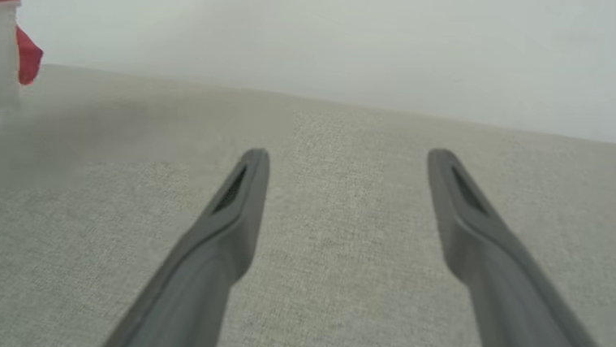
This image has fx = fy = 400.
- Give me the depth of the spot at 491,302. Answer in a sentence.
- The depth is 6.9 centimetres.
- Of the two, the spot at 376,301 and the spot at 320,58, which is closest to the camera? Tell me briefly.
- the spot at 376,301
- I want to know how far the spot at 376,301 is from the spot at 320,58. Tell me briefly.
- Best guess: 46.4 centimetres.
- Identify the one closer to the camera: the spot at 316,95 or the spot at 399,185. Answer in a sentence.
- That's the spot at 399,185.
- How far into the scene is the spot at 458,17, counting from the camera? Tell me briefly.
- Depth: 52.8 centimetres.
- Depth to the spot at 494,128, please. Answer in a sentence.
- I'd estimate 41.9 centimetres.
